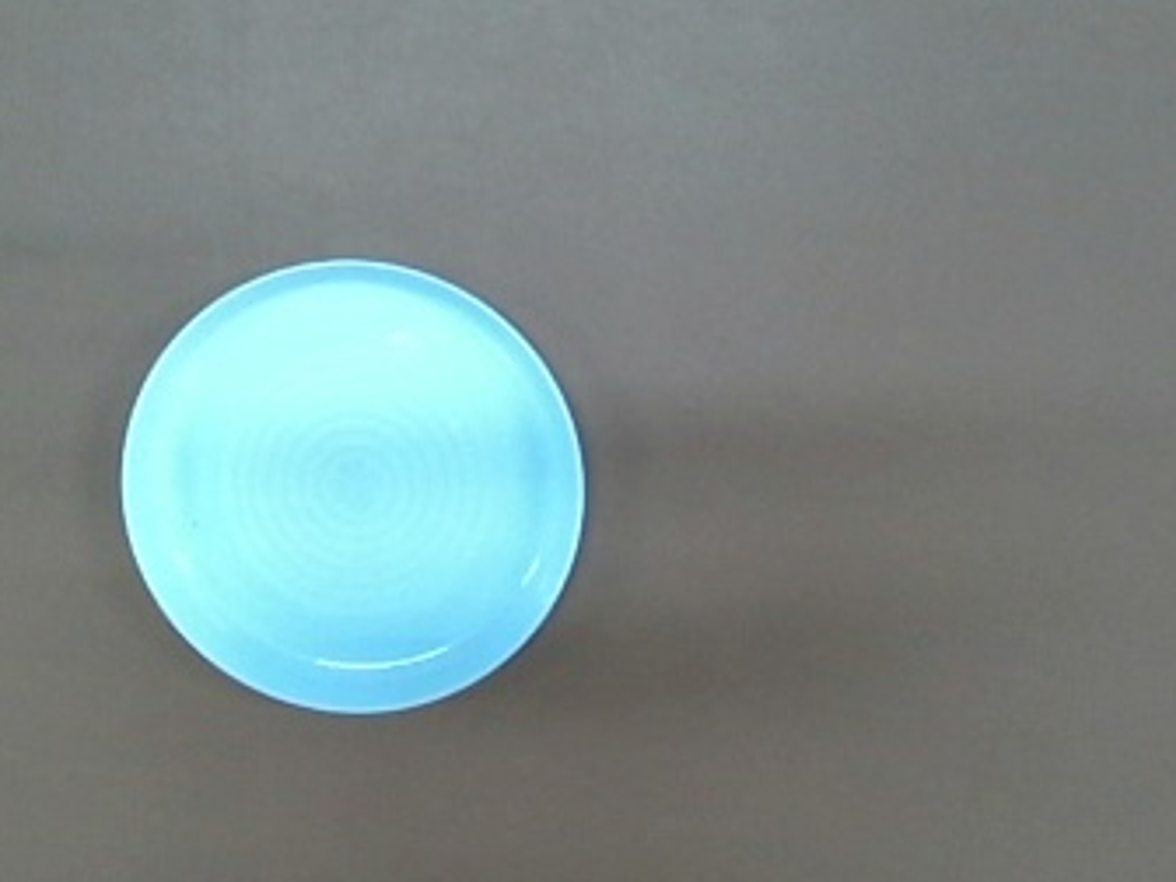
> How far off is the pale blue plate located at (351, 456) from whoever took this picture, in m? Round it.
0.56 m.
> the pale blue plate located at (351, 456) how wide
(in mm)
187 mm.
